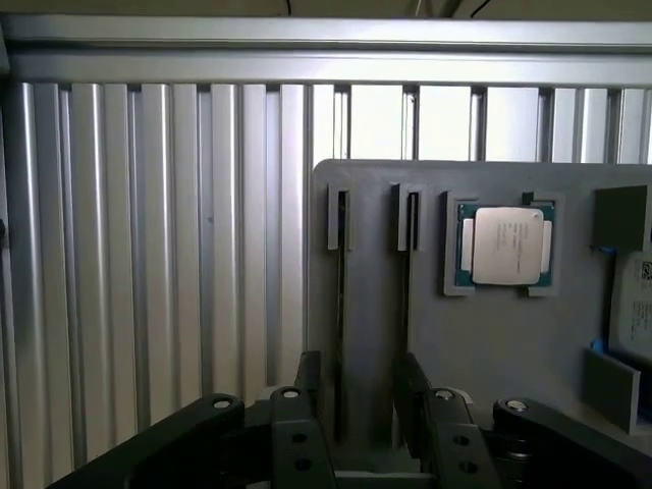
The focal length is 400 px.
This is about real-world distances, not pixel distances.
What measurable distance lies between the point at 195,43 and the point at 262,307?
159 mm

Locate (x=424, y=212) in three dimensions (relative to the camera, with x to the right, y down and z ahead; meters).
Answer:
(0.051, -0.019, 0.207)

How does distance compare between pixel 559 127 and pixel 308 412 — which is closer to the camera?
pixel 308 412

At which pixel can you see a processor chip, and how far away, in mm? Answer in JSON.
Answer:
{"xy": [507, 245], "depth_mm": 216}

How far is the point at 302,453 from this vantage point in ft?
0.26

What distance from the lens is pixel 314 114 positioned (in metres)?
0.23

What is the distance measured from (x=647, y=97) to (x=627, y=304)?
12.5 centimetres

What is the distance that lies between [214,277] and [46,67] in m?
0.16

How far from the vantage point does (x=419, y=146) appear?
234mm

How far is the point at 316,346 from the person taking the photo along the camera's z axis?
23.9 centimetres

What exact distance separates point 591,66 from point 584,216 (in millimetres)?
89

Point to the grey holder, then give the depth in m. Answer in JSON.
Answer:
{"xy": [489, 345], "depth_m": 0.234}

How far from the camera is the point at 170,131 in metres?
0.24

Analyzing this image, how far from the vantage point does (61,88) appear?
0.23 metres

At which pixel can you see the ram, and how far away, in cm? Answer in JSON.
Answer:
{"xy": [340, 305], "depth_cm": 23.3}

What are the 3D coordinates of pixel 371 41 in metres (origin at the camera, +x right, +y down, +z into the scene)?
(0.027, -0.120, 0.230)

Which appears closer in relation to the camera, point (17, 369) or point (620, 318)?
point (620, 318)

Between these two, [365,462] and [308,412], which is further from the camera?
[365,462]

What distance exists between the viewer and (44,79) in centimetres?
23.3

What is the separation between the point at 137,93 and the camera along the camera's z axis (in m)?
0.24
